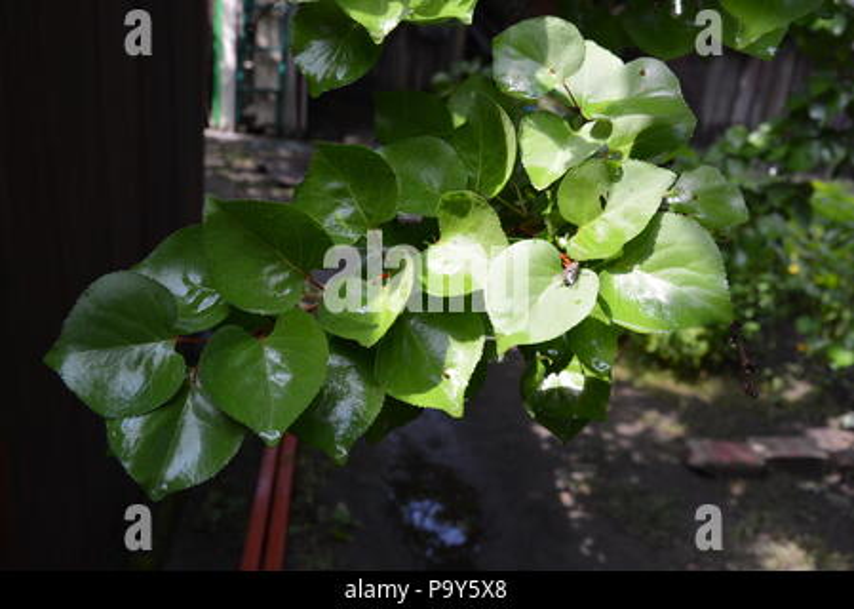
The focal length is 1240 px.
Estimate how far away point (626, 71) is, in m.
0.570
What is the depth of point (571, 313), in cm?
52.8
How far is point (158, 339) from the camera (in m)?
0.556
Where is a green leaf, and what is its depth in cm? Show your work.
Location: (120, 347)
Endpoints: (113, 417), (128, 273)
Size in pixels = sqrt((128 - 113)^2 + (417 - 273)^2) = 145 px
Physical size ≈ 6.5 cm
Distance from the camera = focal length * physical size / size in pixels = 1240 * 6.5 / 145 = 55.6 cm
